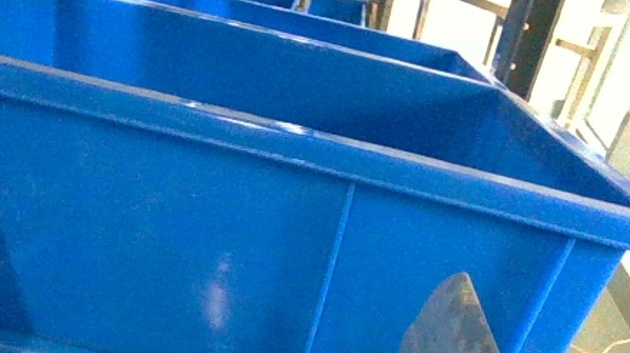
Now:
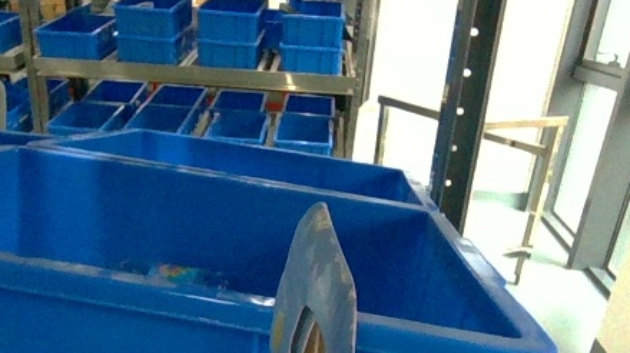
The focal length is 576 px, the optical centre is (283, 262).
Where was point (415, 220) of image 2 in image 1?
[485, 96]
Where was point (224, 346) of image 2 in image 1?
[313, 193]
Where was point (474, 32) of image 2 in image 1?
out of view
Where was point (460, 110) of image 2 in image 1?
out of view
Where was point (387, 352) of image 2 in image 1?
[497, 210]
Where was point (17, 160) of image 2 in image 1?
out of view
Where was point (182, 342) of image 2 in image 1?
[267, 186]
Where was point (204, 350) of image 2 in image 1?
[290, 197]
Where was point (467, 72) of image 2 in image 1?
out of view
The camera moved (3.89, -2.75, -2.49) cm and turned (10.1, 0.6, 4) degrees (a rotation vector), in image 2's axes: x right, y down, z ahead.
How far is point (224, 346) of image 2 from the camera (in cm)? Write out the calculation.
Same point in image 1: (313, 193)
Lens distortion: small
With the camera's turn undone = (313, 193) rotated by (-10.1, -0.6, -4) degrees = (305, 293)
Disparity in x = 305 - 224 = 81 px
Pixels from centre = 305 - 283 = 22 px
Depth = (focal length × move right - pixels from centre × move ahead) / disparity = (576 × 3.89 - 22 × (-2.49)) / 81 = (2240.64 - (-54.78)) / 81 = 2295.42 / 81 = 28.3 cm
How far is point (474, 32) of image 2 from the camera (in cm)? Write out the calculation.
Same point in image 1: out of view, so can't triangulate
Estimated depth ≈ 68.1 cm
